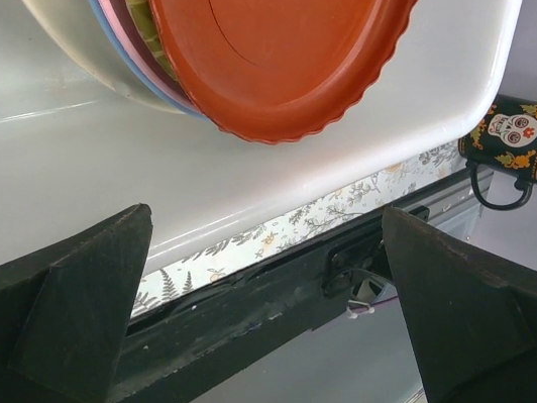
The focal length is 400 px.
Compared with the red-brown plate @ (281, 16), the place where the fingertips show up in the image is lower.
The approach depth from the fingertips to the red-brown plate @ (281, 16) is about 9.7 cm.
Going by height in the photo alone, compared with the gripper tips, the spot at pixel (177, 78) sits higher.
